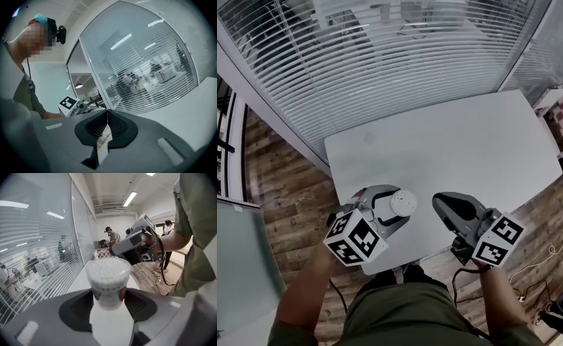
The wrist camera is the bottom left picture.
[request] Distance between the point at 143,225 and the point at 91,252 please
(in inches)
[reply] 56.8
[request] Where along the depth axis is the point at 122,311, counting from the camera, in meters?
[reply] 0.244
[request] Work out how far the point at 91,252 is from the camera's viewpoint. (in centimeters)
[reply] 148.0
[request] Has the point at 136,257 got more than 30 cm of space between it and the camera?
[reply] no
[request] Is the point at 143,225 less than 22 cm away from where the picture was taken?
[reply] yes
